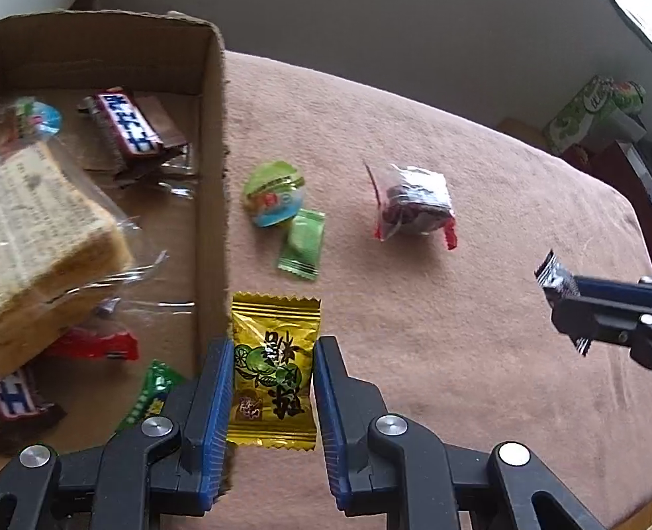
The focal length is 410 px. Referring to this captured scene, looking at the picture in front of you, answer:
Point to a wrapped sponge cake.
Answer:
(16, 254)

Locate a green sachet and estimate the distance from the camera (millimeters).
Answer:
(302,243), 243 millimeters

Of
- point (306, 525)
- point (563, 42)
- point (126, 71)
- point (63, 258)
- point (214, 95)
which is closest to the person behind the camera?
point (63, 258)

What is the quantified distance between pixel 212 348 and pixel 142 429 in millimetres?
38

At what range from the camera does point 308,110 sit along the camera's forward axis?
0.982 ft

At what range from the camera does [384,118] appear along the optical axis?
0.330 meters

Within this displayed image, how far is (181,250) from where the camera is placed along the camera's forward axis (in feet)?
0.689

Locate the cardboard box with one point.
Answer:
[214, 173]

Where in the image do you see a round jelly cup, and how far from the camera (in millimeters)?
[284,199], 230 millimeters

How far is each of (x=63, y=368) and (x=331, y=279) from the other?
15.8 centimetres

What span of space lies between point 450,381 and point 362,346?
0.216 feet

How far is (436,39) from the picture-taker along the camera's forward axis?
727 millimetres

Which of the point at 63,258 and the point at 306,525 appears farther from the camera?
the point at 306,525

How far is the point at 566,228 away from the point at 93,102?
0.437 meters

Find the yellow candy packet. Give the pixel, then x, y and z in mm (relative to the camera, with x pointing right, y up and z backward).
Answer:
[274, 367], at (-15, -31, -121)

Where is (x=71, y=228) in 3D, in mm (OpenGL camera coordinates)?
(-90, 12, -124)

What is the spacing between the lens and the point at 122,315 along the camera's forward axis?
18.2cm

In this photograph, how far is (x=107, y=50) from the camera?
0.212 metres

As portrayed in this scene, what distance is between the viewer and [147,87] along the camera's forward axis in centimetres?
24.6

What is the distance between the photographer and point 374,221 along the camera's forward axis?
277mm

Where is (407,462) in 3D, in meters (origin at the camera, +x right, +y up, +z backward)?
(0.017, -0.039, -0.073)
